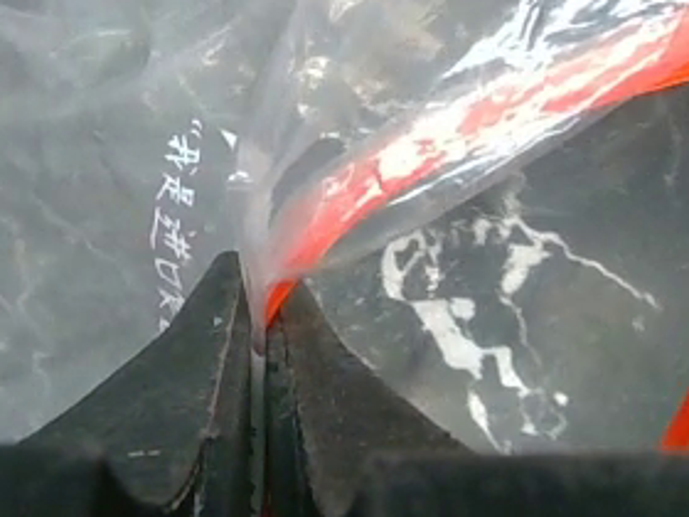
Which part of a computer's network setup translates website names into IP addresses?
DNS (Domain Name System)

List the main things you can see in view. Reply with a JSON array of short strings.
["gripper fingers", "clear plastic", "orange-red strip", "handwritten characters"]

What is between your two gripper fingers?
Clear plastic with a bright edge strip

From the camera's point of view, which is nearer: the spot at (52, 336) or the spot at (146, 368)? Reply in plain English.
Looking at the spot at (52, 336) and the spot at (146, 368), what sits nearer the lens is the spot at (146, 368).

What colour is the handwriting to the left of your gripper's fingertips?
White

Is the bag near (43, 77) located more distant from the camera compared to the spot at (604, 89)? Reply YES or NO.
YES

